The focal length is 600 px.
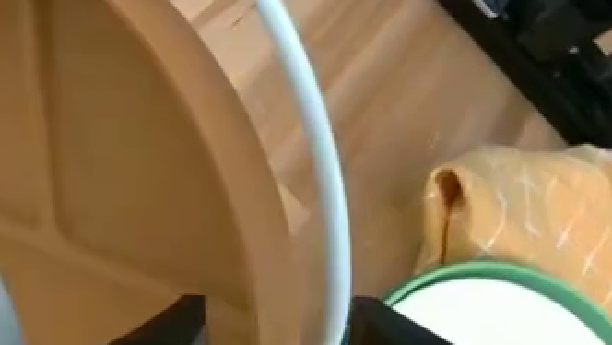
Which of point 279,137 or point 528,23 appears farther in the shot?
point 528,23

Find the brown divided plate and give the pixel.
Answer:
(70, 159)

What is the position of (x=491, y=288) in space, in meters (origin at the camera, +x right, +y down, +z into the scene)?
(0.098, 0.063, 0.337)

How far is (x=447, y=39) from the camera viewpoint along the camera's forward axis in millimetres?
483

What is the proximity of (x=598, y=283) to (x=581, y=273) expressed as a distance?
0.064ft

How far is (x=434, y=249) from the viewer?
380 millimetres

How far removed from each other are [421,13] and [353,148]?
146mm

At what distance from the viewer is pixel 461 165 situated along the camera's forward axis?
38.3 cm

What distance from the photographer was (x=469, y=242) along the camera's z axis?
37.9 centimetres

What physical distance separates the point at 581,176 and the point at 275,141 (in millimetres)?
247

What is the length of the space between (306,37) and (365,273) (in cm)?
15.8

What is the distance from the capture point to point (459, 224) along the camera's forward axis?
0.381 m

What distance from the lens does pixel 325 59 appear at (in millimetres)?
406

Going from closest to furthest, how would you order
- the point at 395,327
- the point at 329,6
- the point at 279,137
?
the point at 395,327, the point at 279,137, the point at 329,6

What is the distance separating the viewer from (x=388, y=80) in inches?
16.97

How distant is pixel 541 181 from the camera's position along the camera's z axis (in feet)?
1.411

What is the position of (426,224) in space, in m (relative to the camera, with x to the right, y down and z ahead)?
(0.072, 0.033, 0.383)
